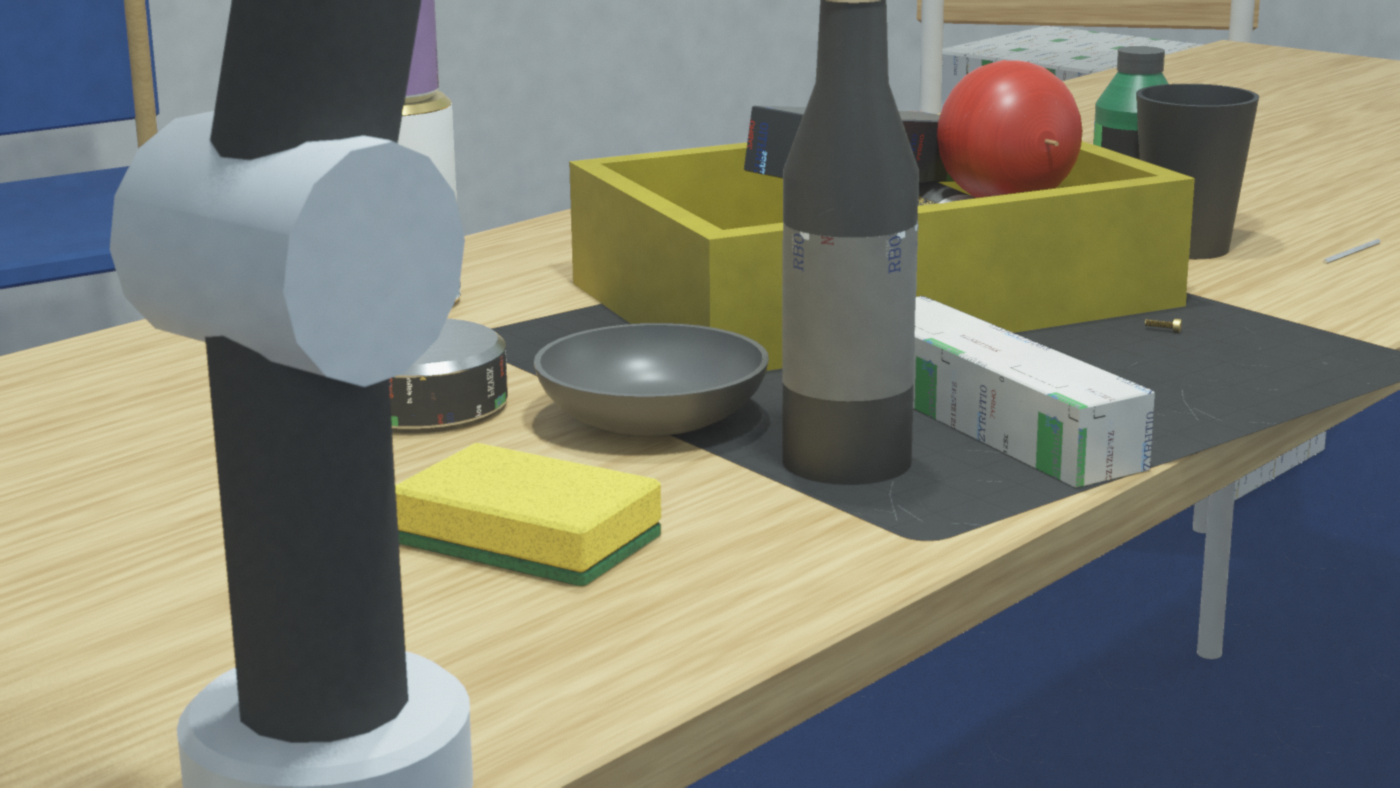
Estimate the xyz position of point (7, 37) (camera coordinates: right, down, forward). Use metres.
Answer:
(-0.896, -0.461, 2.695)

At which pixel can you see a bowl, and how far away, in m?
[651,371], 1.061 m

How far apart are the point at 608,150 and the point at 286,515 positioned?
138.46 inches

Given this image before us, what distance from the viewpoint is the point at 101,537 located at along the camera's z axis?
0.891 meters

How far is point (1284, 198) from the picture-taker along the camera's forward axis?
143.7cm

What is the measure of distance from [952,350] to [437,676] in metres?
0.390

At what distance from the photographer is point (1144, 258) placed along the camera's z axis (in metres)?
1.174

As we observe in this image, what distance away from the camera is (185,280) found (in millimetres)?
599

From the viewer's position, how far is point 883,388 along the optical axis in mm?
927

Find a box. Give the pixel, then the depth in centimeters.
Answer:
(1029, 399), 94.9 centimeters

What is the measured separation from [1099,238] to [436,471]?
445mm

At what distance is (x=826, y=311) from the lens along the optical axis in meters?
0.914

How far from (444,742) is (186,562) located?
25.4cm

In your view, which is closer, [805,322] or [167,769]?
[167,769]

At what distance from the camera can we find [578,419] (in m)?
0.997

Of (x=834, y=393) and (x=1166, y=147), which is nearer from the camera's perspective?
(x=834, y=393)

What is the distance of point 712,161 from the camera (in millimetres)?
1252

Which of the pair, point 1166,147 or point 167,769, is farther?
point 1166,147

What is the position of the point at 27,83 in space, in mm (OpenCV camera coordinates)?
(-880, -406, 2725)
